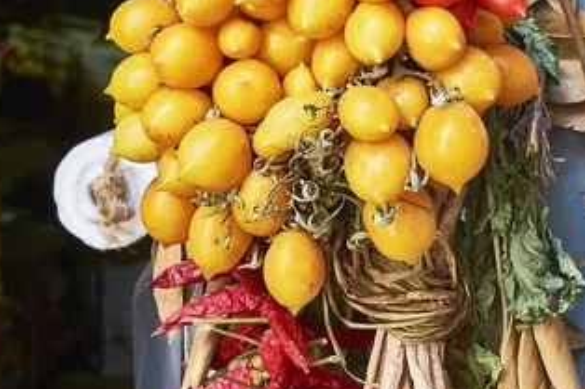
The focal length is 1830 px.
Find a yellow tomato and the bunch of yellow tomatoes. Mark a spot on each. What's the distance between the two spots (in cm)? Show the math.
Yellow tomato: pixel (451, 144), depth ≈ 100.3 cm
Bunch of yellow tomatoes: pixel (315, 56), depth ≈ 103.9 cm
Gap in the image plane ≈ 9.0 cm
Depth gap = 103.9 - 100.3 = 3.6 cm
Straight-line distance = sqrt(gap in the image plane^2 + depth gap^2) = sqrt(9.0^2 + 3.6^2) = 9.7 cm
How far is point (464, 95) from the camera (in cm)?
102.1
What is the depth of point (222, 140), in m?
1.029
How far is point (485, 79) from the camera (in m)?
1.024
